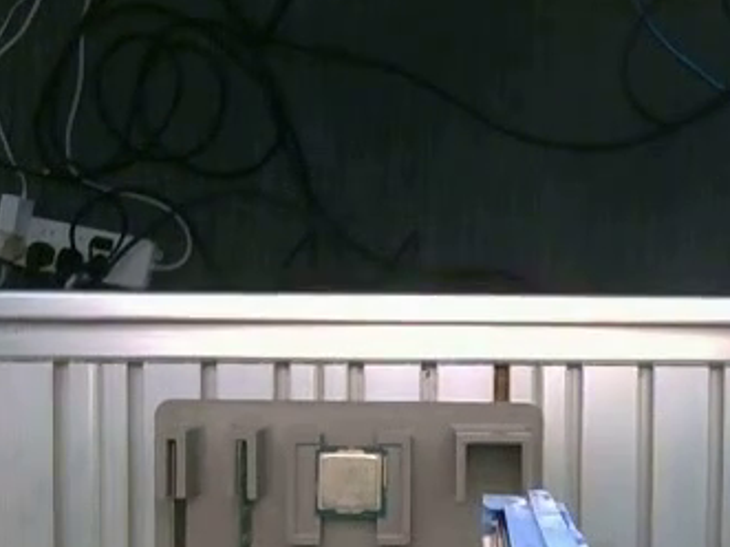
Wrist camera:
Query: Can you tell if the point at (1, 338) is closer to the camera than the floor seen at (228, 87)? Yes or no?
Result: Yes.
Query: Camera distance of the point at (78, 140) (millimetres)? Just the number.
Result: 1374
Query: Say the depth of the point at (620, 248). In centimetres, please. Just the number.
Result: 127.4
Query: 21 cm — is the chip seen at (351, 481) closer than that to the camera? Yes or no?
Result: No.
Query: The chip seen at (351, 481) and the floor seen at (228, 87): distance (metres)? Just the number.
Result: 0.996
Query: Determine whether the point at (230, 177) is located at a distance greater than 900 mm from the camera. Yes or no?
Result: Yes.
